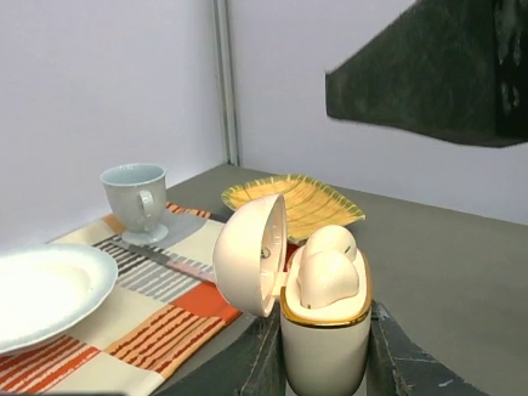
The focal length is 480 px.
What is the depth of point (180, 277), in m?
0.592
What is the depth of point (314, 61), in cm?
85.1
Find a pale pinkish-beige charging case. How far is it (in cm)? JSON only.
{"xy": [325, 338], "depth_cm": 10.8}
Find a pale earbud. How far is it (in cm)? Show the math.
Pixel: (329, 277)
Endpoints: (299, 283), (357, 273)
Size in the image = √((357 − 299)² + (283 − 273)²) = 59 px
True size ≈ 1.4 cm
Depth = focal length × true size ÷ size in the image = 480 × 1.4 ÷ 59 = 11.4 cm
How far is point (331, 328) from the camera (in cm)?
10.7
